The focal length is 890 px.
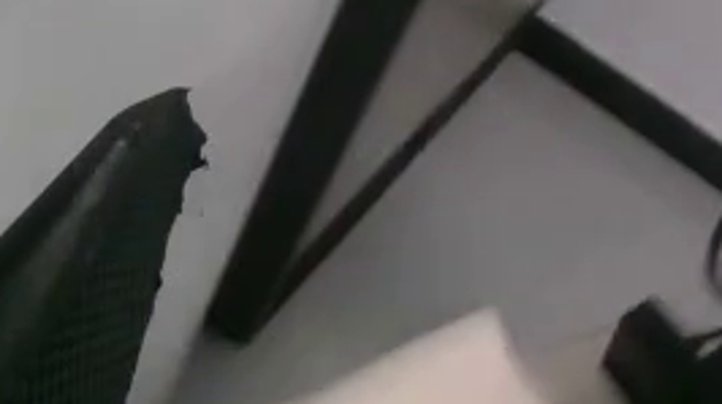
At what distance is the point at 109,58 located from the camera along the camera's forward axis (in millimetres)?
303

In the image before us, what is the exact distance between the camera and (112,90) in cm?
31.4

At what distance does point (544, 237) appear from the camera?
3.749 ft

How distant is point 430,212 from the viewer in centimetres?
115.0

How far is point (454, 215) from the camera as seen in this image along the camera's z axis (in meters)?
1.15

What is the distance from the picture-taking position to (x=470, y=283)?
1.13m

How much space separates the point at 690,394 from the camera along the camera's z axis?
0.982 ft

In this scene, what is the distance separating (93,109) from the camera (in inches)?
12.17

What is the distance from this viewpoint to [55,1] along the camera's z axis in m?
0.26
